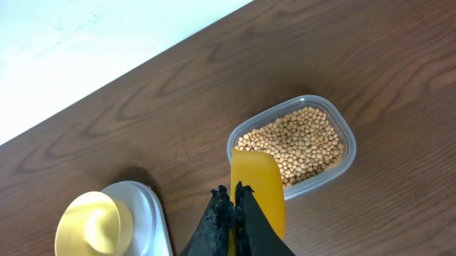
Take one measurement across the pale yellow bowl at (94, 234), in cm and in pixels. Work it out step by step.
True size: about 11.5 cm
Edge pixels: (59, 223), (132, 223)
Size in pixels = 132 - 59 = 73 px
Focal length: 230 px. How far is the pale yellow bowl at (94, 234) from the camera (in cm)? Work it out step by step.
Distance = focal length * true size / size in pixels = 230 * 11.5 / 73 = 36.2 cm
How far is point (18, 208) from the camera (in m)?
0.50
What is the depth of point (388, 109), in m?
0.35
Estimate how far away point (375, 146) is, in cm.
34.0
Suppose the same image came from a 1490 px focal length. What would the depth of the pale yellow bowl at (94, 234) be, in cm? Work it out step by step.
Distance = focal length * true size / size in pixels = 1490 * 11.5 / 73 = 234.7 cm
